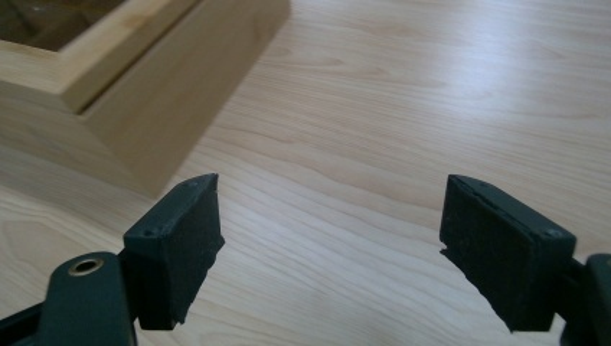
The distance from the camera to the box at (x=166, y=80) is 0.19 m.
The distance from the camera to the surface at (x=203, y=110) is 0.23 m.
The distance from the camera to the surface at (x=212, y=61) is 0.22 m.
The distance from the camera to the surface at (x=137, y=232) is 0.06 m.
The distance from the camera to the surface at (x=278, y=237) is 0.18 m.
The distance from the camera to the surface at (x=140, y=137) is 0.18 m.
